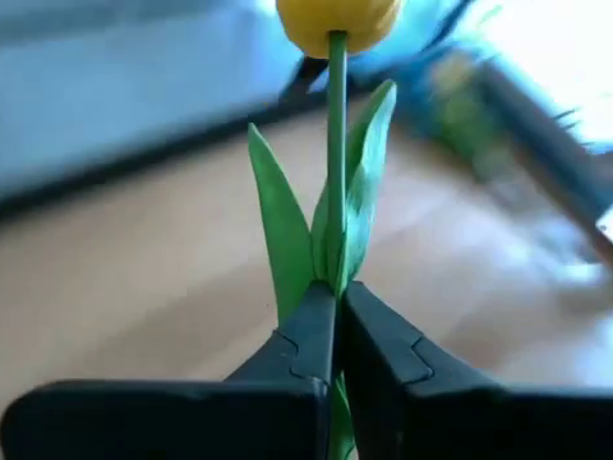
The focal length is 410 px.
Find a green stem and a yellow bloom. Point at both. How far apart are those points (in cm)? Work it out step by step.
Green stem: at (337, 51), depth ≈ 11.3 cm
Yellow bloom: at (312, 18), depth ≈ 11.0 cm
Gap in the image plane ≈ 1.1 cm
Depth gap = 11.3 − 11.0 = 0.3 cm
Total distance = √(gap in the image plane² + depth gap²) = √(1.1² + 0.3²) = 1.1 cm
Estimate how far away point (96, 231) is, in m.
0.28
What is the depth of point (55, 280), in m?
0.26
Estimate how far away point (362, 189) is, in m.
0.12
